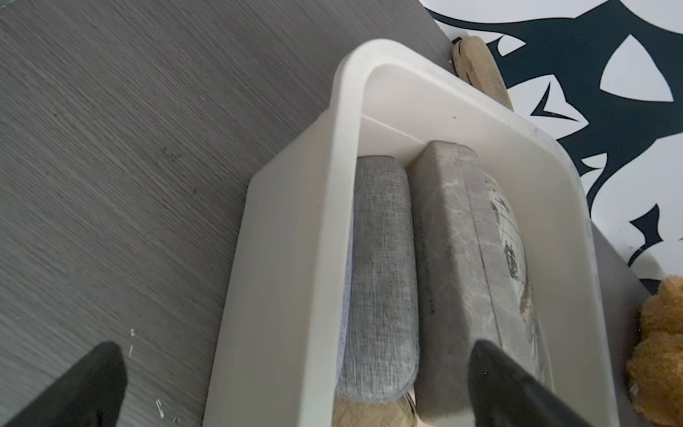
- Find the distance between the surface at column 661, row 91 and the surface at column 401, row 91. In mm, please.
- approx. 537 millimeters
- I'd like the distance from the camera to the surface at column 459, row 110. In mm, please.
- approx. 235 millimeters
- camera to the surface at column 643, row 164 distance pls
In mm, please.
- approx. 653 millimeters
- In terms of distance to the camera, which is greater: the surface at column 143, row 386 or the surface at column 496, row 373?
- the surface at column 143, row 386
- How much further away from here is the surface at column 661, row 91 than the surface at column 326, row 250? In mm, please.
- approx. 408 millimeters
